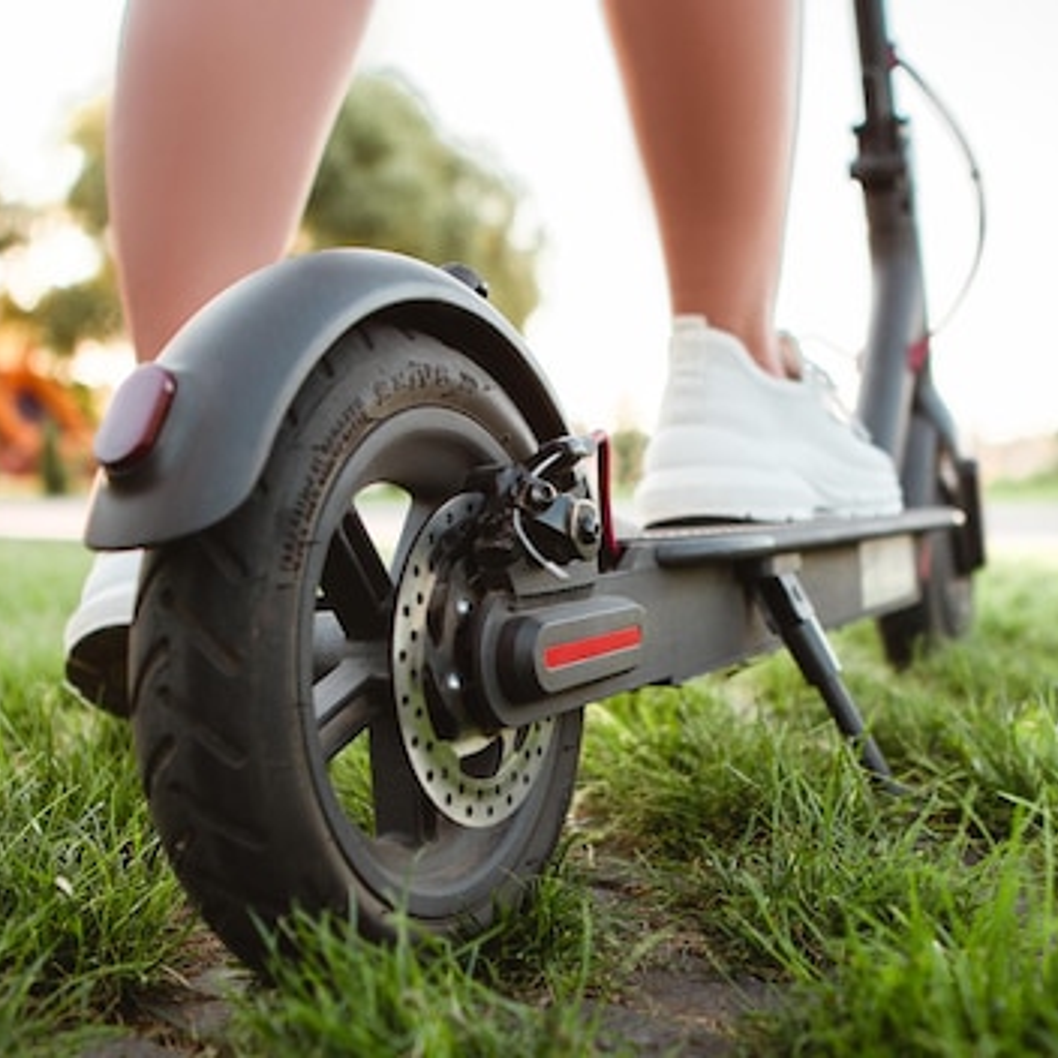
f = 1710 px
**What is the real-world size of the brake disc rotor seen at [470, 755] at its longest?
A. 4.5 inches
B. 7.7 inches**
A

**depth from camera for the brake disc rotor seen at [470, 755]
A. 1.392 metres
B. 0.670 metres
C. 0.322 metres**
B

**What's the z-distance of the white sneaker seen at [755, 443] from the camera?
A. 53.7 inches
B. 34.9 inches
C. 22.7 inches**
B

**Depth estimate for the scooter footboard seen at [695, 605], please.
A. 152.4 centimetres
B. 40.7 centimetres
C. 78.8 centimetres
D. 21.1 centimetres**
C

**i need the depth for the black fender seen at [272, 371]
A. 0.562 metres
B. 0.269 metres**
A

